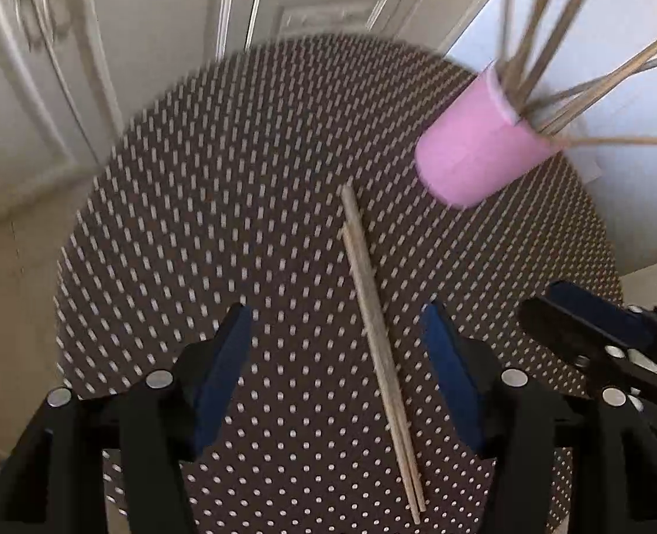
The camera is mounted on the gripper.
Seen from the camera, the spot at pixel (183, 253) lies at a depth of 0.219 metres.
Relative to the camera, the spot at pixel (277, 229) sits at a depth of 0.241 metres.
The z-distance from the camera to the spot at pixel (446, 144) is 0.252 metres.
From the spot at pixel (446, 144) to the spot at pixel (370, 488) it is 0.256 metres.
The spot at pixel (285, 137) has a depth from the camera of 0.261 metres.
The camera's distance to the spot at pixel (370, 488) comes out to 0.214 metres.
